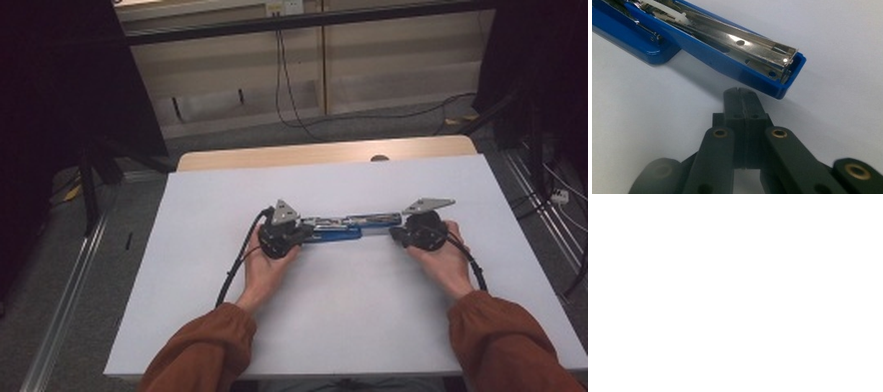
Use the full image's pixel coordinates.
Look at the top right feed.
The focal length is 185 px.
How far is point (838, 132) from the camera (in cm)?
10.8
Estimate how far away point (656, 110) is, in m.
0.115
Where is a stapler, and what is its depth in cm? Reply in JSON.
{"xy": [682, 33], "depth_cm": 10.4}
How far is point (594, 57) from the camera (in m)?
0.136
